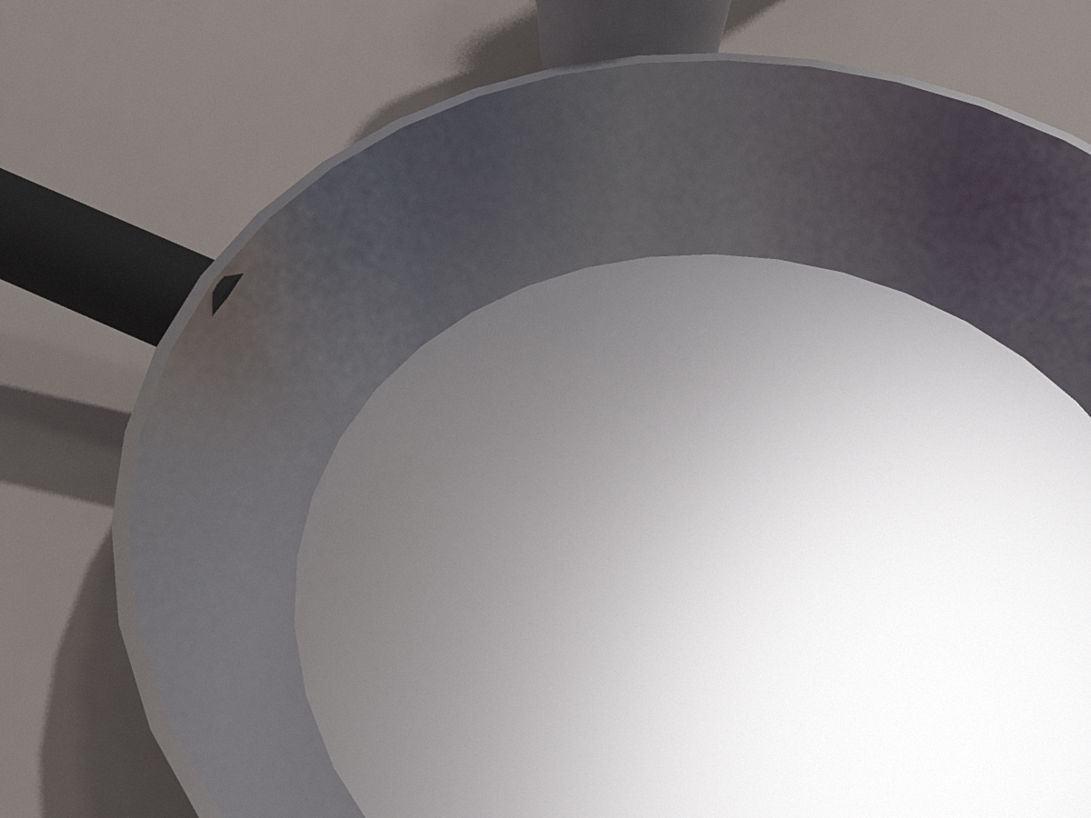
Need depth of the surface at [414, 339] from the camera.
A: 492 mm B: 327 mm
B: 327 mm
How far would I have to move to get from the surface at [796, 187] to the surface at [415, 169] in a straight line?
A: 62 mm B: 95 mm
B: 95 mm
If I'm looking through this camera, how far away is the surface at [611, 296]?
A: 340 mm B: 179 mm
A: 340 mm
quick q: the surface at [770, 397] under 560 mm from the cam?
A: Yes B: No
A: Yes
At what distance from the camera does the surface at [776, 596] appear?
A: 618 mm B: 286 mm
B: 286 mm
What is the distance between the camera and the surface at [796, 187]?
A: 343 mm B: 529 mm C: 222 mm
A: 343 mm
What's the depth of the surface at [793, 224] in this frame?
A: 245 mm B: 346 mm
B: 346 mm
